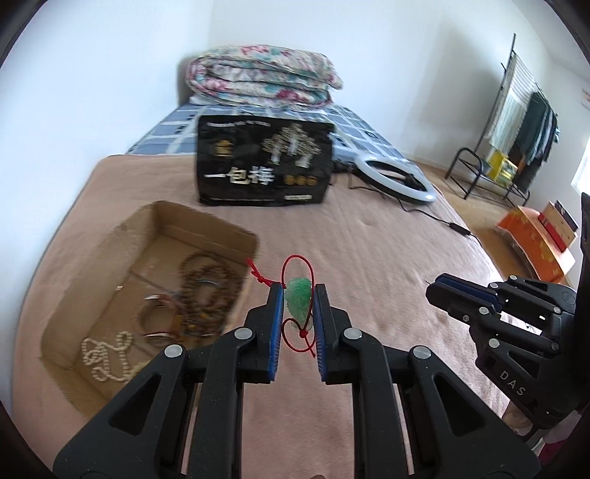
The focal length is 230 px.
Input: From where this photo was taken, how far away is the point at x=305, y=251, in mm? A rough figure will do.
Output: 338
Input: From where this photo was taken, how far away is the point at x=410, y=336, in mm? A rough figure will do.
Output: 256
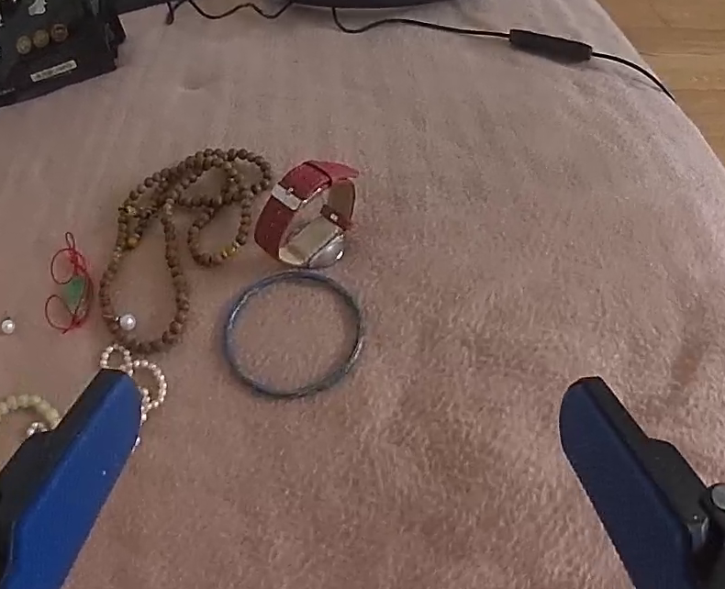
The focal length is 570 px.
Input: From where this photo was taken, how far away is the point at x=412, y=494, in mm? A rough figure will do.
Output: 234
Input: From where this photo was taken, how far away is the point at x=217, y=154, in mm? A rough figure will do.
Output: 353
